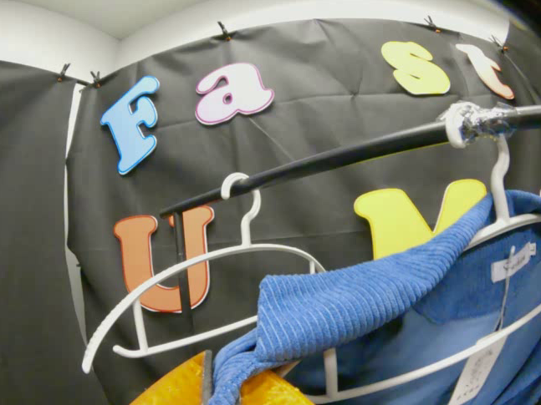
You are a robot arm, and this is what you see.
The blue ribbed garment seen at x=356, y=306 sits 11.0 cm from the camera.
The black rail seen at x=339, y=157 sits 20.4 cm from the camera.
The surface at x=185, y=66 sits 70.4 cm from the camera.
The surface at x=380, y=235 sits 51.4 cm from the camera.
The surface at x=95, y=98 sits 74.3 cm from the camera.
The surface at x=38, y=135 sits 56.9 cm from the camera.
